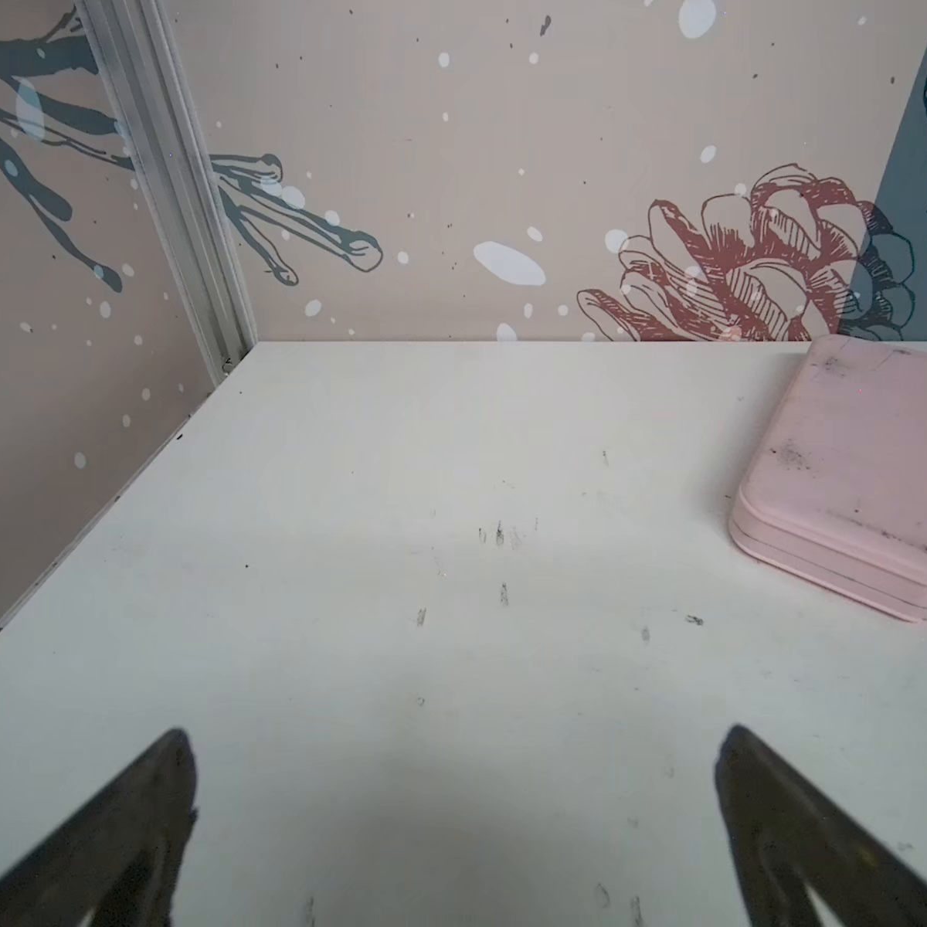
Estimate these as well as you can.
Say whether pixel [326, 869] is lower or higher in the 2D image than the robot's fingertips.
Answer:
lower
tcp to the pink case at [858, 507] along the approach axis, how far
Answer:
around 13.3 centimetres
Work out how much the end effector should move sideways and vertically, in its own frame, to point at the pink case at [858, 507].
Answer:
18.3 centimetres right; 3.5 centimetres down
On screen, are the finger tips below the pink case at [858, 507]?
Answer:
yes
